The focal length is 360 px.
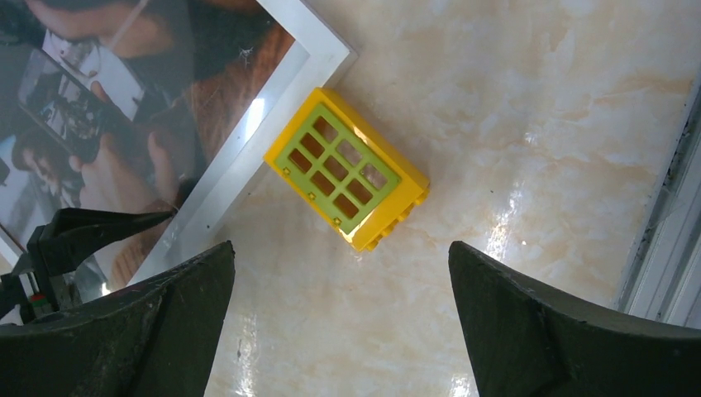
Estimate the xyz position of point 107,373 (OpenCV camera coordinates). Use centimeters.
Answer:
(-4.8, 3.4, 6.9)

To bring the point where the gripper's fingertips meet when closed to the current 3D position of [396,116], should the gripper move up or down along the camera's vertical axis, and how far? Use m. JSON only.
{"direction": "up", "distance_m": 0.079}

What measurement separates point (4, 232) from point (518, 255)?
0.549m

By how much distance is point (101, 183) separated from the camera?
343mm

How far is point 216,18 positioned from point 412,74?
6.11 inches

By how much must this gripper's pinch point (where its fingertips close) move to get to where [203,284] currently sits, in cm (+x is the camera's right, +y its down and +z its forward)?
(-4.4, 0.6, -3.4)

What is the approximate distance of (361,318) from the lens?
29.8 cm

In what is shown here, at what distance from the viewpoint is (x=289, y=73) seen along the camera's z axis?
263mm

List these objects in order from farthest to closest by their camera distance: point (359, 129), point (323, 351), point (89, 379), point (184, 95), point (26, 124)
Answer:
point (26, 124)
point (323, 351)
point (184, 95)
point (359, 129)
point (89, 379)

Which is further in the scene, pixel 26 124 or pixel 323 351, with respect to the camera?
pixel 26 124

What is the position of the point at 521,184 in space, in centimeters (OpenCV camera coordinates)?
(11.1, -1.1, 23.3)

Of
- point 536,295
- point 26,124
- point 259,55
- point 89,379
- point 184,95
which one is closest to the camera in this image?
point 89,379

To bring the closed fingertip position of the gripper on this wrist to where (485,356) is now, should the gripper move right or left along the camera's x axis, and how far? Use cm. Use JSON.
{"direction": "right", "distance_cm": 4.6}

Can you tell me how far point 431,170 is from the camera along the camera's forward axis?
25.0 centimetres

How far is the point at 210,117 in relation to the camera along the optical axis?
0.294 m

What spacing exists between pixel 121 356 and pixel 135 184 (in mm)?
302

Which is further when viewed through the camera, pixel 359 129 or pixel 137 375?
pixel 359 129

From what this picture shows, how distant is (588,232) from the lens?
0.227m

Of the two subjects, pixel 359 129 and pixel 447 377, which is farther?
pixel 447 377

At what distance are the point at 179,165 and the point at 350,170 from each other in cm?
17.2

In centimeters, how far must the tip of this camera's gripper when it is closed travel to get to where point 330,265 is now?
15.0

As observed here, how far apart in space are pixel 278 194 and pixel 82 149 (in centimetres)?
21.0

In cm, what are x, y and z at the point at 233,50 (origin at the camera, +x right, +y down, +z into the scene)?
(-9.0, -11.5, 27.2)

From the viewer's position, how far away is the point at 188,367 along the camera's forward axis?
0.342ft

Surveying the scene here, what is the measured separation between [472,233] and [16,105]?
1.476 feet

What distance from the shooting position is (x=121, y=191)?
338mm

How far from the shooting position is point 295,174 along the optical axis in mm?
246
